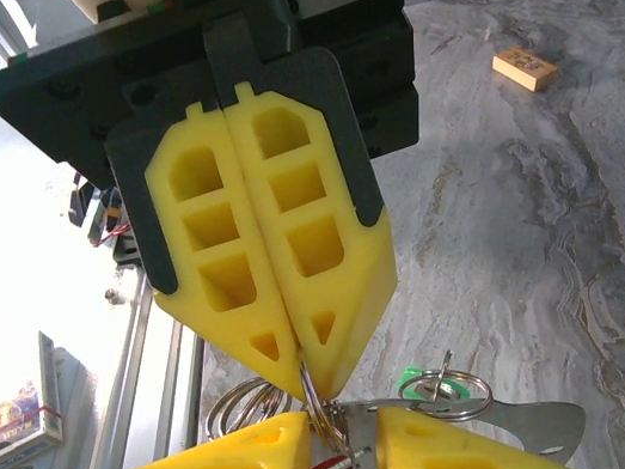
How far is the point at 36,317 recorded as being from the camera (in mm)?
391

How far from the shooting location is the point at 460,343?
0.981 feet

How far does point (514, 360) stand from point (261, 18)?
260 millimetres

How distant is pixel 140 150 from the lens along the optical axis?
0.101 m

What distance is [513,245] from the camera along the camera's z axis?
340 millimetres

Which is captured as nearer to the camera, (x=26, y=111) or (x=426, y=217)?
(x=26, y=111)

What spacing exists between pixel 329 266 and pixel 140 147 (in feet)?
0.156

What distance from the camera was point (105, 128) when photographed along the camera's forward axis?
0.399 ft

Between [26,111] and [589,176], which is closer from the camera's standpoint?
[26,111]

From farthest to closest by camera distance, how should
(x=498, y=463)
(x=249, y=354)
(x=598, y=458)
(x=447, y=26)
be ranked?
(x=447, y=26), (x=598, y=458), (x=249, y=354), (x=498, y=463)

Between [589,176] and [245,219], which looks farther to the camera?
[589,176]

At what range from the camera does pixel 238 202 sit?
0.096m

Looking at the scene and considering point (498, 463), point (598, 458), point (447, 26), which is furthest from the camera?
point (447, 26)

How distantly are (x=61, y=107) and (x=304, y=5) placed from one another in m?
0.064

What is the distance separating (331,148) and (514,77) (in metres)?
0.442

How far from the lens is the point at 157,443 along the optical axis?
0.299m

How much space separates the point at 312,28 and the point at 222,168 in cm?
5.5

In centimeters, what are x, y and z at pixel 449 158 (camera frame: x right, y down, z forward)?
(12.3, -6.8, 41.4)

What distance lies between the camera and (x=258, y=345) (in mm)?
95

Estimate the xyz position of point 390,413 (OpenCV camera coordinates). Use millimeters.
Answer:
(14, 33, 84)

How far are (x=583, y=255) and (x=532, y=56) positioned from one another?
244mm

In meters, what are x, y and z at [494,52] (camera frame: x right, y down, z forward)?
(0.200, -0.200, 0.509)

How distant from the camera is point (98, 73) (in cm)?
11.1
